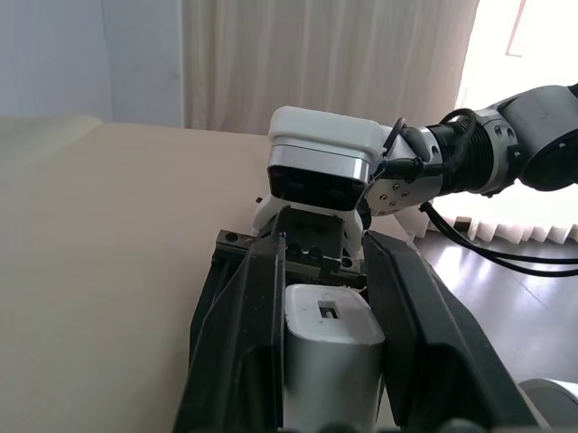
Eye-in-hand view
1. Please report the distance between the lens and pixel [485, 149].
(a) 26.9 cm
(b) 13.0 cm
a
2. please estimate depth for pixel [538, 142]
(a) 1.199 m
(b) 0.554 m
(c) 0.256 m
c
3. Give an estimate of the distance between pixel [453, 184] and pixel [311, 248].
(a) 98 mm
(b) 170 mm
b
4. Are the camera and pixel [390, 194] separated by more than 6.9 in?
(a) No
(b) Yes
b
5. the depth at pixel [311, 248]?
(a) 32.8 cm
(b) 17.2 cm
b
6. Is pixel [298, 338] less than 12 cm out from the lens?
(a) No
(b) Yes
b
